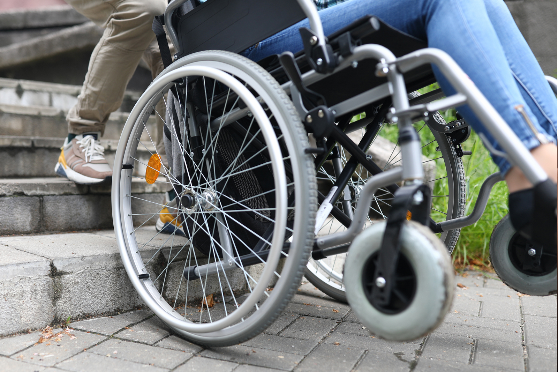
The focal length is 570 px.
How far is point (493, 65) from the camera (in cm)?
92.0
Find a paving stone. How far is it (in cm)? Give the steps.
Location: (141, 353)
Edge pixels: (90, 348), (188, 358)
Apparent size = sqrt((188 - 90)^2 + (358 - 348)^2) = 99 px
Physical size: about 19.4 cm
Distance from the camera = focal length * physical size / apparent size = 570 * 19.4 / 99 = 111.7 cm
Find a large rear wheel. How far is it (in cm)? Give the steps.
Location: (217, 198)
Edge pixels: (215, 51), (217, 343)
Apparent size = sqrt((217 - 215)^2 + (343 - 51)^2) = 292 px
Physical size: about 63.0 cm
Distance from the camera = focal length * physical size / apparent size = 570 * 63.0 / 292 = 123.0 cm
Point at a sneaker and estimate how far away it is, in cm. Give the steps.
Location: (83, 160)
Edge pixels: (61, 147), (111, 177)
Apparent size = sqrt((111 - 61)^2 + (177 - 147)^2) = 58 px
Physical size: about 16.8 cm
Distance from the camera = focal length * physical size / apparent size = 570 * 16.8 / 58 = 165.1 cm
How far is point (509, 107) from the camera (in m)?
0.90
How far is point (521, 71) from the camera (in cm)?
104.1
